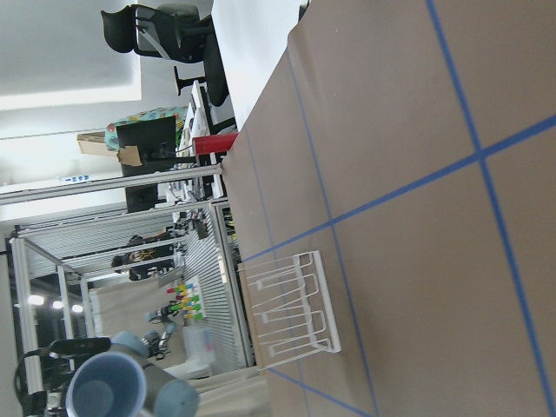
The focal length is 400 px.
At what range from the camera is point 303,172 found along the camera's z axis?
92.4 cm

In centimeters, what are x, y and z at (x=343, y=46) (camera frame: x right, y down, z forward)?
(11.3, -27.8, 69.2)

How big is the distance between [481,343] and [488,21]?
0.391 m

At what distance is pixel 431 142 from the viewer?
54.3 cm

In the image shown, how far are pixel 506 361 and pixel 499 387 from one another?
0.042m

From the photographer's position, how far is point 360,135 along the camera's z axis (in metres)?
0.690

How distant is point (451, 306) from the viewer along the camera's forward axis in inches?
22.06

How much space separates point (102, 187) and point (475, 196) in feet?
4.800

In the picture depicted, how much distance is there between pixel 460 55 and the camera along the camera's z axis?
475 millimetres

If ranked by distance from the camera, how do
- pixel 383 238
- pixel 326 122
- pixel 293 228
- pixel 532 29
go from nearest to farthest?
pixel 532 29, pixel 383 238, pixel 326 122, pixel 293 228

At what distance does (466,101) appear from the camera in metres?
0.478

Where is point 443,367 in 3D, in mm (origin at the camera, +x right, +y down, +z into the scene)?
(246, 239, 595)

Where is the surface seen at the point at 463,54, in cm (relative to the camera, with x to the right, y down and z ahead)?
(21.8, -17.9, 47.0)

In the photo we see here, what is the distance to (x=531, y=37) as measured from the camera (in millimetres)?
390

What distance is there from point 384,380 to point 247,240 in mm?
816

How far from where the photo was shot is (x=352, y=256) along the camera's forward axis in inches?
31.07

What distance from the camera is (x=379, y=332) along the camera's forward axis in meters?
0.741

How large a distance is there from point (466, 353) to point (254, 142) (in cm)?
83.6

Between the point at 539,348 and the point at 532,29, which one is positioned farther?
the point at 539,348

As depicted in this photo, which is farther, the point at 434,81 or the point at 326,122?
the point at 326,122

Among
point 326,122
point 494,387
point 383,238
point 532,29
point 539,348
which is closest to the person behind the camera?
point 532,29

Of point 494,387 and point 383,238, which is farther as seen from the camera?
point 383,238

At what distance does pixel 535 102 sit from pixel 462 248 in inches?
8.01
